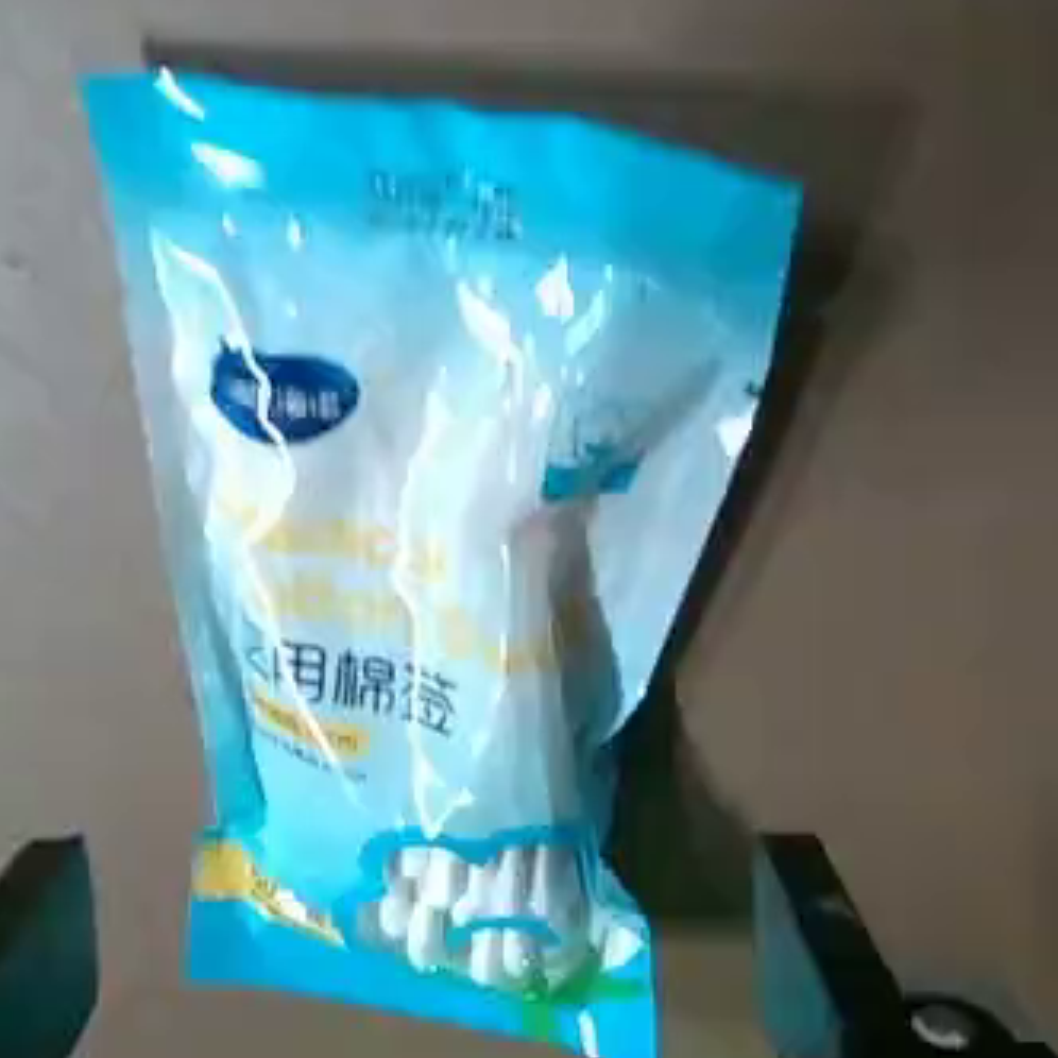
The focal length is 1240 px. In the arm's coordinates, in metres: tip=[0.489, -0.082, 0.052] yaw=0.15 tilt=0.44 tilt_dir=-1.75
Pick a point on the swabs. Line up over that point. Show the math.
Swabs: at (438, 543)
Going straight down, the gripper lands at: (480, 667)
Offset right in the picture ≈ -0.006 m
Offset up in the picture ≈ 0.019 m
Picture right, in the arm's axes = (cos(yaw), sin(yaw)) = (cos(0.15), sin(0.15)) = (0.989, 0.149)
Picture up, in the arm's axes = (-sin(yaw), cos(yaw)) = (-0.149, 0.989)
Move = offset right × picture right + offset up × picture up = -0.006 × (0.989, 0.149) + 0.019 × (-0.149, 0.989) = (-0.009, 0.018) m
Goal = tip + move = (0.489, -0.082) + (-0.009, 0.018) = (0.480, -0.064) m
Length of the move = √((-0.009)² + 0.018²) = 0.02012 m
Lined up to begin with (within 0.02 m)? 0.02012 ≥ 0.02, so no
